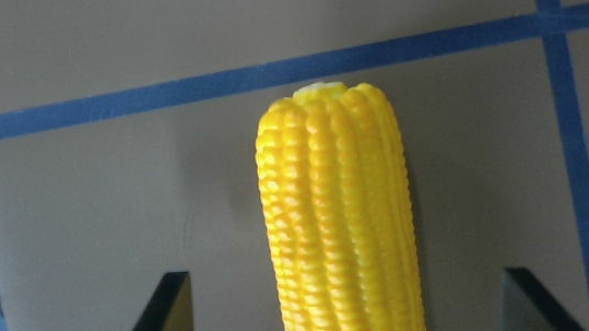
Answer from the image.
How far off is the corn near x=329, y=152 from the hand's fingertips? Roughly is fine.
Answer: 42 mm.
